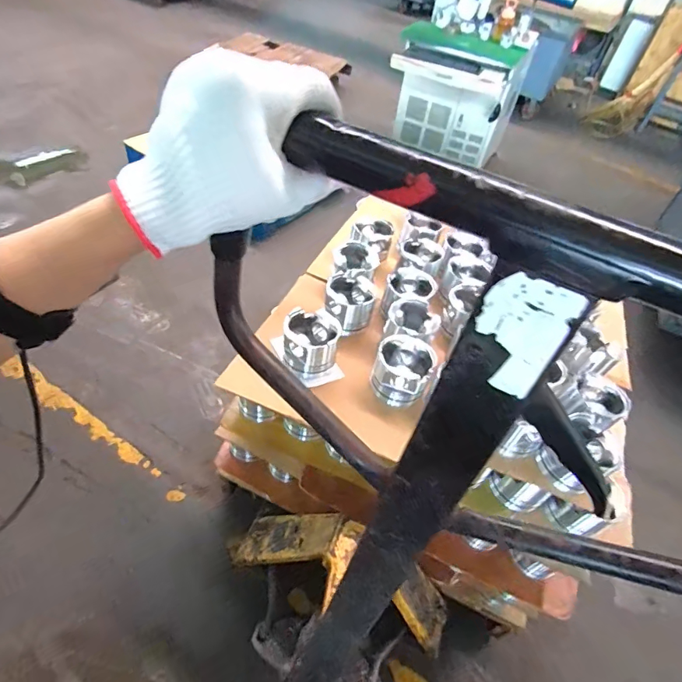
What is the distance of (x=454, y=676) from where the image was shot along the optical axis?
112.4cm

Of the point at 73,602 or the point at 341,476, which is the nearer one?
the point at 341,476

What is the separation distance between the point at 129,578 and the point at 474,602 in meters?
0.93

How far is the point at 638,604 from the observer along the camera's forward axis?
4.236 feet

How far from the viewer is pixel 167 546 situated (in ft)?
4.13

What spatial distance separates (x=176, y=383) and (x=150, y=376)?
0.353 feet

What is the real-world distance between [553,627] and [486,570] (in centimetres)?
55.3

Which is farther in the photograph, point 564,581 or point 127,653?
point 127,653

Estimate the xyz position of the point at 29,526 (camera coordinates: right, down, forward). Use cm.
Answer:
(-88.4, 52.7, 124.9)

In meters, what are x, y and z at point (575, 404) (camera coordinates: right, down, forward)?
(0.462, 0.125, 0.867)

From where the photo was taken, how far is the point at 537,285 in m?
0.21

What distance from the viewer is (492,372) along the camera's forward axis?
0.24 meters

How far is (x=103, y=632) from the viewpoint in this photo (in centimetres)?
111.3

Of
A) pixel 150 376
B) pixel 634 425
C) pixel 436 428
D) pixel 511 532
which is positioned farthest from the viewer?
pixel 634 425

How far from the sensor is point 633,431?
2.12m

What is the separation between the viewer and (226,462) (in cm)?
120.2

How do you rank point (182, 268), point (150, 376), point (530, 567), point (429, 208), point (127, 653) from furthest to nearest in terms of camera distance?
1. point (182, 268)
2. point (150, 376)
3. point (127, 653)
4. point (530, 567)
5. point (429, 208)

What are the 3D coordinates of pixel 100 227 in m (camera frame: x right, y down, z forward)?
(-0.132, -0.062, 0.241)

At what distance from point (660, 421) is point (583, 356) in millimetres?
1483

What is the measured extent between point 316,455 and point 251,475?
0.28 metres

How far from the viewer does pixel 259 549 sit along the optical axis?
1.06 m

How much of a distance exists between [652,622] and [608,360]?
0.84m

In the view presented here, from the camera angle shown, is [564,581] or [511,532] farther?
[564,581]
